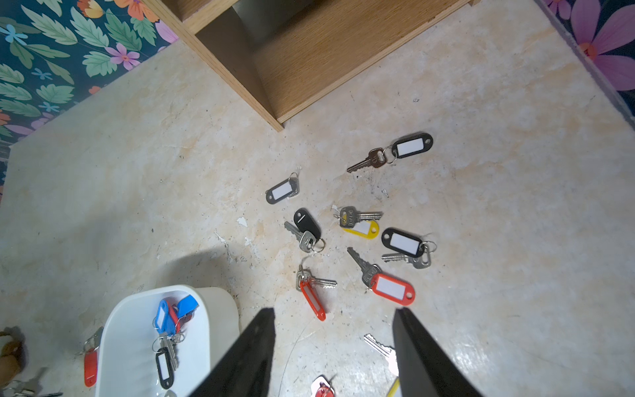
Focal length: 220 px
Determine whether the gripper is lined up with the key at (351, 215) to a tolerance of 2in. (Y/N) N
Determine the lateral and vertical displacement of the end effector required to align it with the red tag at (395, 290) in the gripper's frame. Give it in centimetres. right by 7.5cm, down by 11.3cm
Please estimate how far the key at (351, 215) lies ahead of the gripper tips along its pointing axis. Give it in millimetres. approximately 178mm
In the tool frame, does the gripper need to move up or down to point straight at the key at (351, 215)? down
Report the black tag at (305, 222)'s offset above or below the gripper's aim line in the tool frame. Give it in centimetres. down by 7.6cm
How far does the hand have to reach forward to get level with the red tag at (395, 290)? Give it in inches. approximately 4.6in
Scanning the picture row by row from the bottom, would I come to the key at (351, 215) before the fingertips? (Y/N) N
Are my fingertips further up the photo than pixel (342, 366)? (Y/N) Y
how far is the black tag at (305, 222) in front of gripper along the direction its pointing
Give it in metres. approximately 0.187m
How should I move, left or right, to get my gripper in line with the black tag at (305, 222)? left
